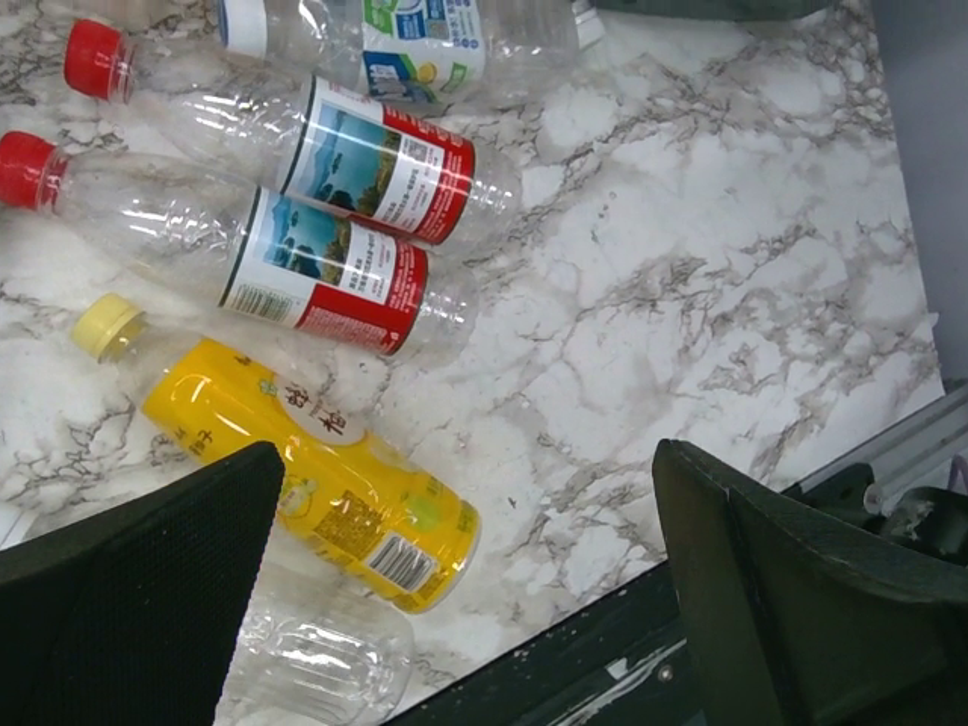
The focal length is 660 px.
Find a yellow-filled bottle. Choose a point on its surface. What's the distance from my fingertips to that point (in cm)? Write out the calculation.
Where the fingertips would meet: at (465, 453), depth ≈ 14.9 cm
Yellow-filled bottle: at (381, 521), depth ≈ 32.1 cm
Forward = object depth − fingertip depth = 32.1 − 14.9 = 17.2 cm
Right of the fingertips ≈ -5.0 cm
Down from the fingertips ≈ 5.5 cm
Straight-line distance = √(forward² + right² + down²) = √(17.2² + (-5.0)² + 5.5²) = 18.7 cm
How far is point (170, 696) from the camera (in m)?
0.099
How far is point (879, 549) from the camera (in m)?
0.085
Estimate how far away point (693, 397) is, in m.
0.513
